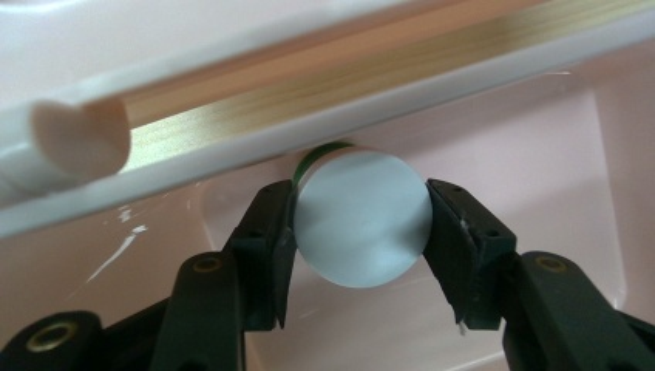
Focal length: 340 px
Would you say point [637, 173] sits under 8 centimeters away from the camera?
no

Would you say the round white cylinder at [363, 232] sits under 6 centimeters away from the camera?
no

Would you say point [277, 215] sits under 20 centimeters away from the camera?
yes

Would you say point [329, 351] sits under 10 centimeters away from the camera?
no

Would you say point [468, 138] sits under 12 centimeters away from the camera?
no

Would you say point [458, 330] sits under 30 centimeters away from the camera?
yes

